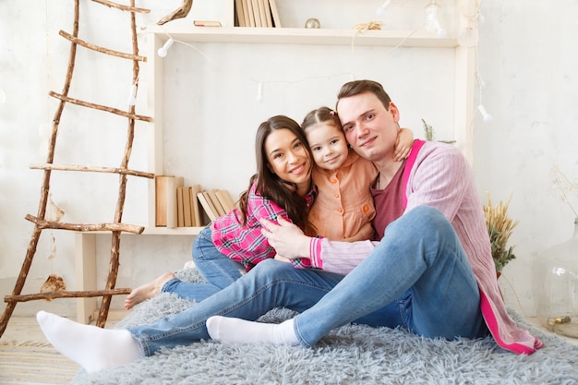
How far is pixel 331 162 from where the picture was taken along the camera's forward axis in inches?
70.6

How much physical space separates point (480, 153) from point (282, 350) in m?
2.21

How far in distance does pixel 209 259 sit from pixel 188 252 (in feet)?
3.39

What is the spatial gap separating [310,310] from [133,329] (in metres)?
0.49

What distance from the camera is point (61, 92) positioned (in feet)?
9.95

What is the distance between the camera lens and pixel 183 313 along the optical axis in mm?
1461

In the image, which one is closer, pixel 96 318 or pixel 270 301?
pixel 270 301

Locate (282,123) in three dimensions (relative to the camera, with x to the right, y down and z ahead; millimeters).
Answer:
(-22, -254, 1852)

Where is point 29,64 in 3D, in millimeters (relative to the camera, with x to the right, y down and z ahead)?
(-1561, -771, 3033)

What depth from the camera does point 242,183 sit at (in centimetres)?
308

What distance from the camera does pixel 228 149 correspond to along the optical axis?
3.06 m

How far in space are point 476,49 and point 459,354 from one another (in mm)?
2187

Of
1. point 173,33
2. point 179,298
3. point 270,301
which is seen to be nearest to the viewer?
point 270,301

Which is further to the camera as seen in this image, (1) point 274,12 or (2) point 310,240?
(1) point 274,12

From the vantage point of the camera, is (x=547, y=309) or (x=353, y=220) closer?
(x=353, y=220)

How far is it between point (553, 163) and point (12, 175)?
3.31 meters

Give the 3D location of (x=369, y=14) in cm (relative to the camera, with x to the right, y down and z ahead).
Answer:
(48, -106, 301)

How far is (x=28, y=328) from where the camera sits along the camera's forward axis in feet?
9.76

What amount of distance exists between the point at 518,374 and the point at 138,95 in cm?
255

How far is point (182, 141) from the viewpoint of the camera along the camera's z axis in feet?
10.0

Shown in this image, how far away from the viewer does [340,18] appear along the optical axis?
301 centimetres

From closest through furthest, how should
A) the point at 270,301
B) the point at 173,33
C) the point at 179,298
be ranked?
the point at 270,301
the point at 179,298
the point at 173,33

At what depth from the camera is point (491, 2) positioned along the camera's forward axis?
3.01m
